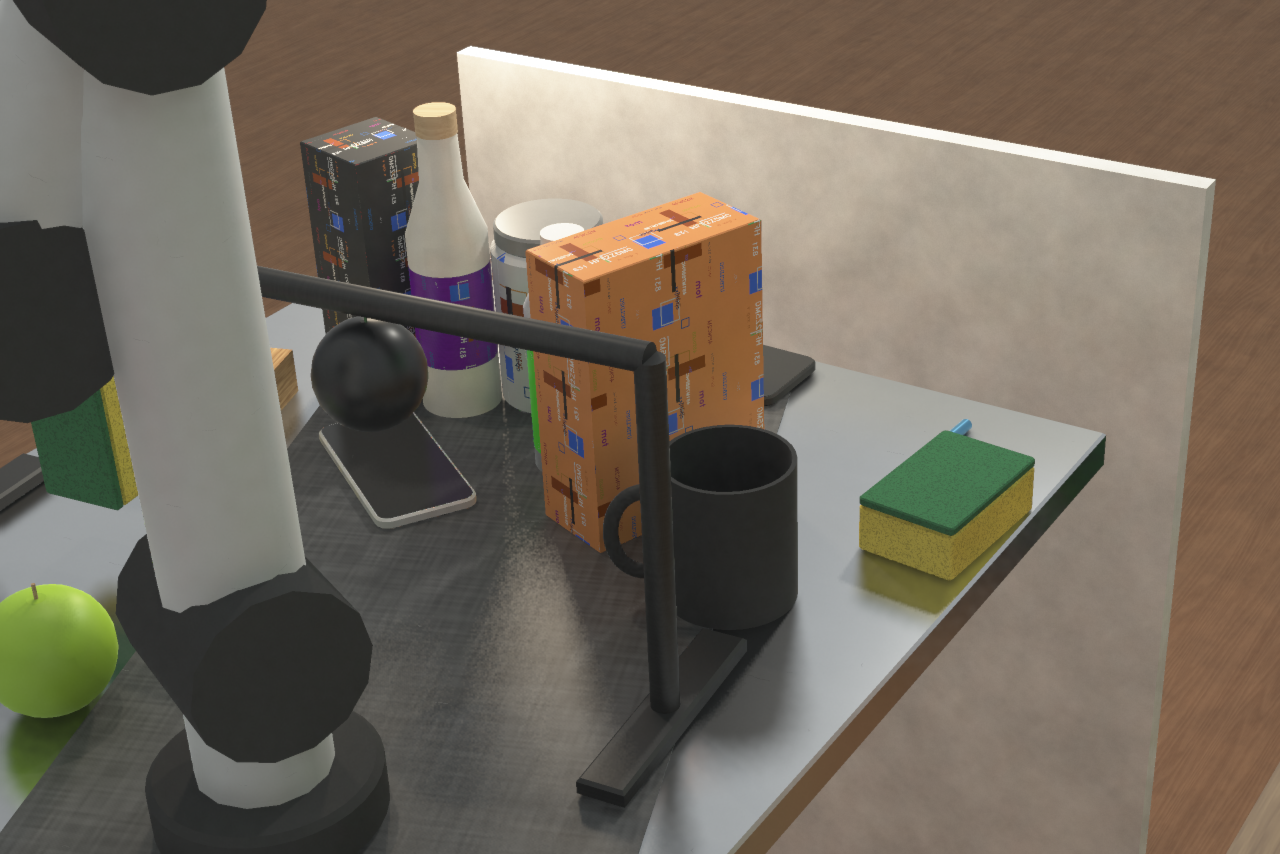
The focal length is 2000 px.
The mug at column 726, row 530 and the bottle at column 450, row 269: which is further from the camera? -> I'd go with the bottle.
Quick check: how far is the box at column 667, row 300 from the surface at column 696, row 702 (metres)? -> Roughly 0.27 metres in a straight line.
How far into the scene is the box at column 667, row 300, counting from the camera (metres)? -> The box at column 667, row 300 sits about 1.27 metres away.
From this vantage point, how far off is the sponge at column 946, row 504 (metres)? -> Estimated at 1.28 metres.
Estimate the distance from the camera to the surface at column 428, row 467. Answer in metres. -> Looks like 1.41 metres.
